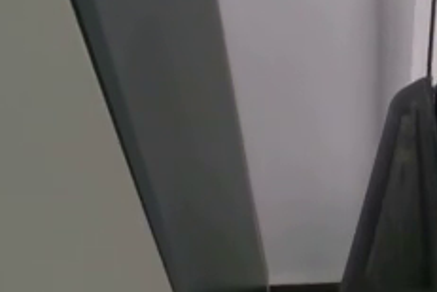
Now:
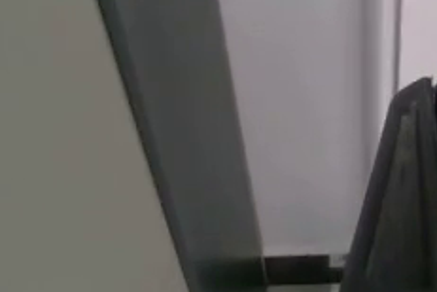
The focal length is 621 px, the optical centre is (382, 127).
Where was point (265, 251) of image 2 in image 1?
[271, 279]
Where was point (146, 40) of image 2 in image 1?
[144, 87]
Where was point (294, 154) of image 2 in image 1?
[302, 182]
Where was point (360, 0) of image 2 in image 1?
[374, 25]
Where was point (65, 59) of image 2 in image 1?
[53, 112]
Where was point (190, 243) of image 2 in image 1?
out of view
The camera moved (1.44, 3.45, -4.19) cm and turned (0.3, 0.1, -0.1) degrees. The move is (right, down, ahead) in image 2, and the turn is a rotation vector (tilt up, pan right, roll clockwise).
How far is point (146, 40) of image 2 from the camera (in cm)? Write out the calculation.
Same point in image 1: (144, 87)
Lens distortion: small
With the camera's turn undone = (144, 87) rotated by (-0.3, -0.1, 0.1) degrees = (143, 90)
Parallax in y = 90 - 40 = 50 px
Pixels from centre = 90 - 127 = -37 px
Depth = (focal length · move down - pixels from centre · move ahead) / parallax = (621 · 3.45 - (-37) · (-4.19)) / 50 = (2142.45 - 155.03) / 50 = 1987.42 / 50 = 39.7 cm
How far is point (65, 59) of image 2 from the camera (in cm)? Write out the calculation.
Same point in image 1: (53, 112)
Lens distortion: small
With the camera's turn undone = (53, 112) rotated by (-0.3, -0.1, 0.1) degrees = (52, 115)
Parallax in y = 115 - 59 = 56 px
Pixels from centre = 115 - 127 = -12 px
Depth = (focal length · move down - pixels from centre · move ahead) / parallax = (621 · 3.45 - (-12) · (-4.19)) / 56 = (2142.45 - 50.28) / 56 = 2092.17 / 56 = 37.4 cm
